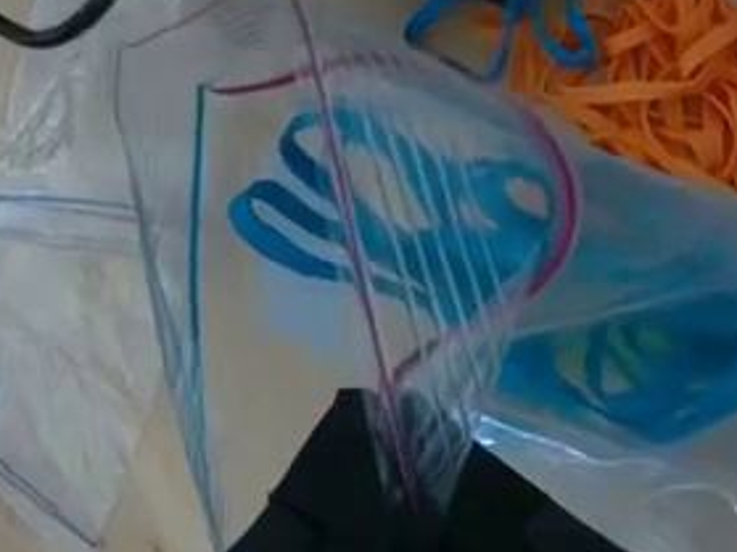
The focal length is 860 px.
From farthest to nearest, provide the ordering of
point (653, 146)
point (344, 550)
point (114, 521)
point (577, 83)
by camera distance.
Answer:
point (114, 521) > point (577, 83) > point (653, 146) > point (344, 550)

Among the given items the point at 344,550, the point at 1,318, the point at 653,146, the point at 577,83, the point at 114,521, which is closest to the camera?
the point at 344,550

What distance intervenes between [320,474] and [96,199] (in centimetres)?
40.8

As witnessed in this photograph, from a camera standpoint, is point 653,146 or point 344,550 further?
point 653,146

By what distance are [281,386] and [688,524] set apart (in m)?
0.178

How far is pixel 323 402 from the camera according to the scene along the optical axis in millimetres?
377

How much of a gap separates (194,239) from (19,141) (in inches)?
5.98

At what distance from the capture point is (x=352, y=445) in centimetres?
8.8

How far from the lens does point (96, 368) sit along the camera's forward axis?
0.447 meters

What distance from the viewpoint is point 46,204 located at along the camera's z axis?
1.561 ft

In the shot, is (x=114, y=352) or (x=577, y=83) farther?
(x=114, y=352)

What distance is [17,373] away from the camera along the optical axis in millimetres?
475

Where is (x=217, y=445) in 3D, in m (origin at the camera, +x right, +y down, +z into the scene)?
(-0.072, 0.081, 0.403)

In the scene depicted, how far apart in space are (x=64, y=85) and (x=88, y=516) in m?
0.239

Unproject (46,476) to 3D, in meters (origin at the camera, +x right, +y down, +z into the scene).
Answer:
(-0.177, 0.110, 0.456)

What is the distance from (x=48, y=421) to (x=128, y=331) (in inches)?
2.94

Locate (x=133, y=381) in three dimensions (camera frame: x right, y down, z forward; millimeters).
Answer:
(-122, 55, 434)

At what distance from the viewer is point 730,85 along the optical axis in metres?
0.300

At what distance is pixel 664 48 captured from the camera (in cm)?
30.8

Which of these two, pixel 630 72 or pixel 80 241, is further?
pixel 80 241

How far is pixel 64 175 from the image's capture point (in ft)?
1.544

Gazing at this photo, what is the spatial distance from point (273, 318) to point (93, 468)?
0.137 meters

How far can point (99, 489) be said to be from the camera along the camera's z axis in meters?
0.437
